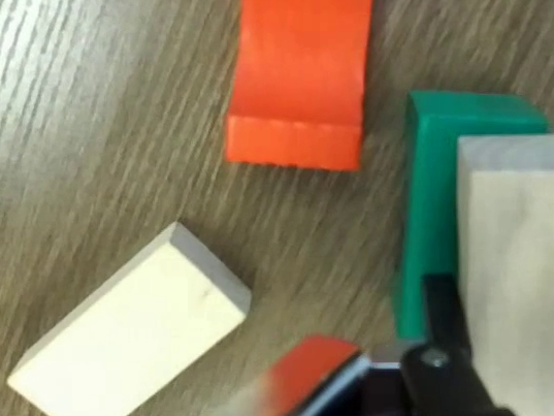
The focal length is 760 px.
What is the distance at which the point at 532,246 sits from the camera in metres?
0.14

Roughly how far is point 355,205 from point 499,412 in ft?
0.35

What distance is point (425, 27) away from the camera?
18.6 cm

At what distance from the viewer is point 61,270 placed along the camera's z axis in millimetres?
216

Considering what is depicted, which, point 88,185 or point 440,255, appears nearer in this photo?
point 440,255

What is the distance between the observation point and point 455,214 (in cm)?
17.0

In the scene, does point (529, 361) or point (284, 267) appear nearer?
point (529, 361)

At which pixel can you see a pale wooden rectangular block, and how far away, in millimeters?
(549, 259), 141 millimeters

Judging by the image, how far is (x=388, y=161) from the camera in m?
0.20

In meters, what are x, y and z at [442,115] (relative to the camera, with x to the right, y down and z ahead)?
(0.037, -0.021, 0.166)

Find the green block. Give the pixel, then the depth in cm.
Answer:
[430, 208], 17.1 cm

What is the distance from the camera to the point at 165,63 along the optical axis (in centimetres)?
19.5

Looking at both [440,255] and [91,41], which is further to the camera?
[91,41]

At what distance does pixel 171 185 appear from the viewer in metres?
0.21

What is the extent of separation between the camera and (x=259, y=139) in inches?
6.73

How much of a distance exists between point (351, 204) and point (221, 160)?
0.04 metres

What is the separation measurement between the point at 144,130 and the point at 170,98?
1.1cm

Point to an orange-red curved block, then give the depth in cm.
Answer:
[305,20], 17.6 cm

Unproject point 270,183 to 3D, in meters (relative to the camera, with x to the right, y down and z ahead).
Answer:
(-0.001, -0.006, 0.203)

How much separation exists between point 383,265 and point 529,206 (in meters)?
0.07
